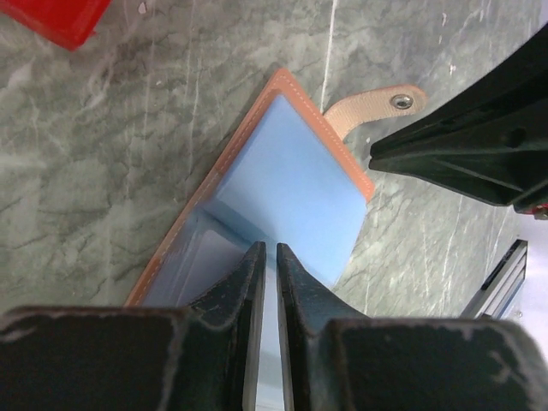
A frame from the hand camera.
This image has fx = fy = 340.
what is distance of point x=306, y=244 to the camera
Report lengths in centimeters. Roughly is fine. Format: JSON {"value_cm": 17}
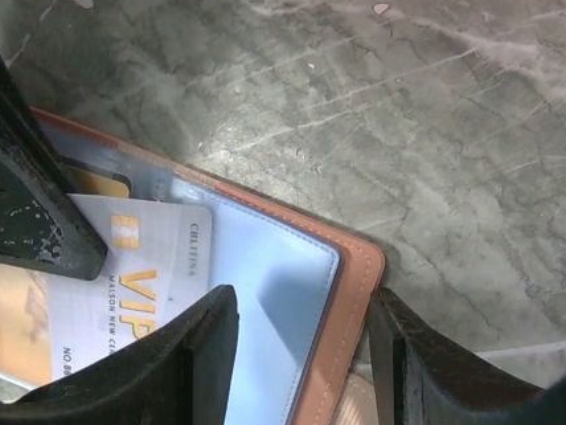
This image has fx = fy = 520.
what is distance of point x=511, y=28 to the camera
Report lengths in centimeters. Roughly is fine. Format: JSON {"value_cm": 13}
